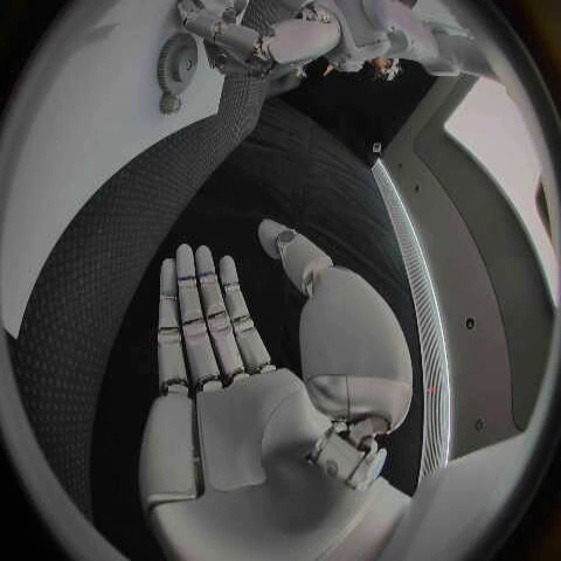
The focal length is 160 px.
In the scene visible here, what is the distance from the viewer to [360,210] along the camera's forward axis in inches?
52.09

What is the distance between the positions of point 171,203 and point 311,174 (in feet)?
3.991

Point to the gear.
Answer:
(177, 57)

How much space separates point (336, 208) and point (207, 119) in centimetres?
110.0

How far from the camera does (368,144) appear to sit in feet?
6.584

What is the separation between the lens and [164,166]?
0.559 ft

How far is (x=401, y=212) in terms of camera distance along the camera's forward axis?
1.563 meters

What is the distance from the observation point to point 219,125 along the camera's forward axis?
0.272m

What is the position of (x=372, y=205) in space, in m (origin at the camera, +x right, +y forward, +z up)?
(1.079, 1.545, 0.676)

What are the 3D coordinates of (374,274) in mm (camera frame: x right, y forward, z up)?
(707, 1029, 27)

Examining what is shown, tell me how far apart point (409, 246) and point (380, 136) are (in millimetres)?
1671

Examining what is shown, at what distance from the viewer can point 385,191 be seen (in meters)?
1.892

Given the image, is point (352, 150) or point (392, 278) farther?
point (352, 150)

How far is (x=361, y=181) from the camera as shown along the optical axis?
1.705m

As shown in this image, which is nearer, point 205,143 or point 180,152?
point 180,152

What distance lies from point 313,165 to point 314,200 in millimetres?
456

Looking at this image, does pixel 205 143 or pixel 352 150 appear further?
pixel 352 150

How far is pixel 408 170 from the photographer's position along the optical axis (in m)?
1.538
